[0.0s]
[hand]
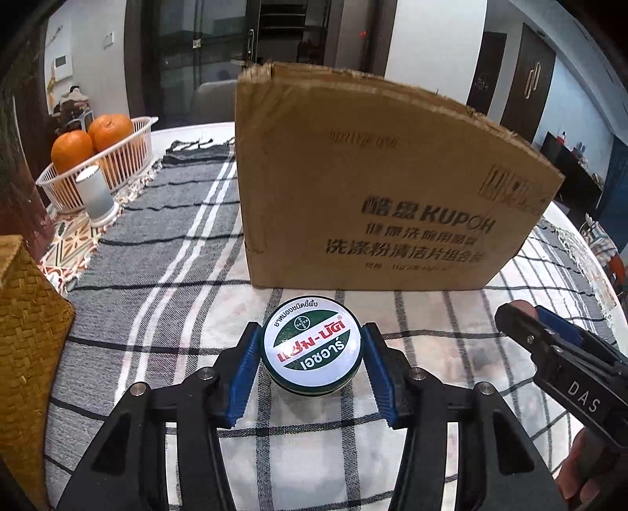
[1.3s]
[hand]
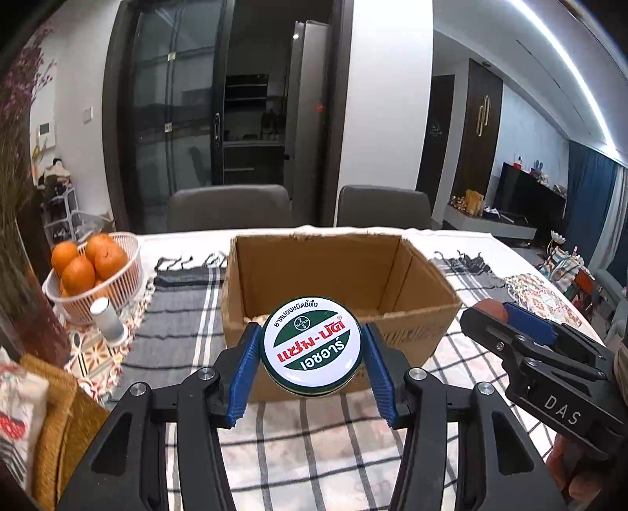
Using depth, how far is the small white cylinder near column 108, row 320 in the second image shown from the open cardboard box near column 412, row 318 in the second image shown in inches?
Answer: 16.2
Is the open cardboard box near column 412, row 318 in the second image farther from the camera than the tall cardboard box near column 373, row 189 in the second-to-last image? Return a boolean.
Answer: true
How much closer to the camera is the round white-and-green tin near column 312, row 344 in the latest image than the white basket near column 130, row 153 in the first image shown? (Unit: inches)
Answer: 6.5
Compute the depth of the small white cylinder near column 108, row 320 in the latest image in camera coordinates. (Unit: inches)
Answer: 10.5
